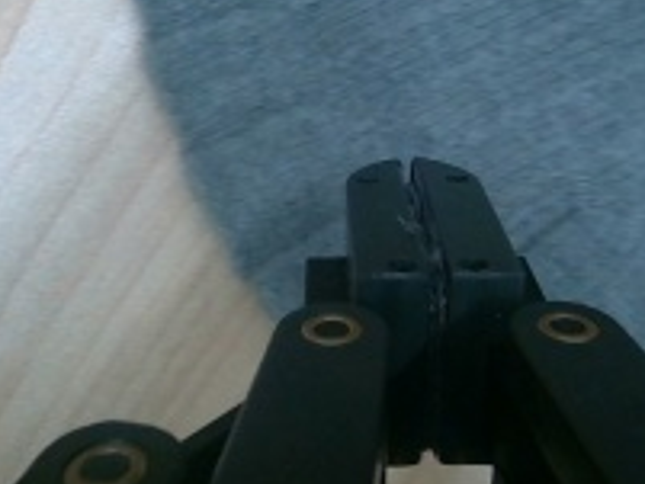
**Question:** Find out if the point at (75, 68) is farther than 7cm from the camera
**Answer:** Yep

**Question:** At what distance from the camera does the point at (242, 20) appear (centimeters)?
**Answer:** The depth is 12.7cm.

**Question:** Checking: how far is the point at (476, 434) from my camera right now (centimeters)?
**Answer:** The point at (476, 434) sits about 8.5cm away.

**Question:** Tell which is farther away: the point at (94, 49) or the point at (643, 395).
**Answer:** Looks like the point at (94, 49).

**Question:** Give me the range from the camera to the point at (566, 399). (Unit: centimeters)
**Answer:** 6.4cm or so.

